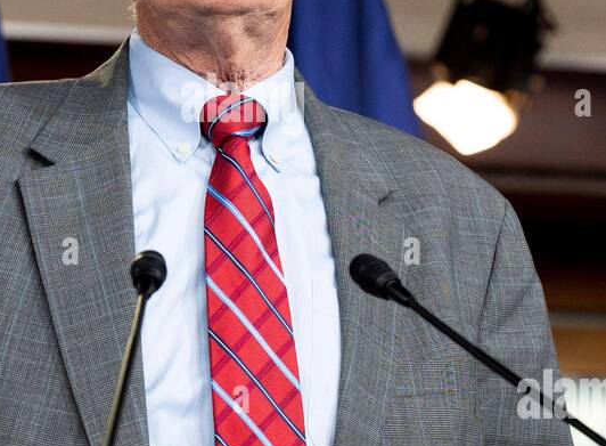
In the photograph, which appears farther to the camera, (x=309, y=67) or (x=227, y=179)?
(x=309, y=67)

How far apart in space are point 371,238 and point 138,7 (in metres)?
0.43

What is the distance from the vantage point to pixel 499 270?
6.66ft

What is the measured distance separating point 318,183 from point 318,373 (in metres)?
0.27

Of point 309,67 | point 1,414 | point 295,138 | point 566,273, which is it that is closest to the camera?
point 1,414

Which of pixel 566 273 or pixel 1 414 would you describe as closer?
pixel 1 414

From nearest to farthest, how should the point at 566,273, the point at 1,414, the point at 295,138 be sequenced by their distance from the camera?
the point at 1,414
the point at 295,138
the point at 566,273

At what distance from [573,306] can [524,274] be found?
493cm

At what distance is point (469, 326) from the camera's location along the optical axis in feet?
6.41

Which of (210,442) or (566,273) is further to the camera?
(566,273)

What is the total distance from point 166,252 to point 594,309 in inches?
205

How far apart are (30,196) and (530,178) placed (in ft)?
14.8

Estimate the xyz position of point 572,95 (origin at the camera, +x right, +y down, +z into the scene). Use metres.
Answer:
(0.96, -0.46, 6.13)

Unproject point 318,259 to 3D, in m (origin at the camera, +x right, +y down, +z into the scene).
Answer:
(0.02, 0.04, 1.93)

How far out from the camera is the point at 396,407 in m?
1.83

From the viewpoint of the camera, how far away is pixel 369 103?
3.49 meters

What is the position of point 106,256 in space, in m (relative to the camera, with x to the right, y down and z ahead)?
(-0.21, 0.04, 1.82)

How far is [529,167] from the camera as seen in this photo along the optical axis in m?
6.19

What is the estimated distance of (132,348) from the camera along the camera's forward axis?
5.04ft

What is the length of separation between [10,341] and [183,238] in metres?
0.24

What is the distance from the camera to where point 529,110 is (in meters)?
6.08

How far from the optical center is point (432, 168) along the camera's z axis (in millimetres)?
2106

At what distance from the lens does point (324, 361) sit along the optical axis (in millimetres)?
1849
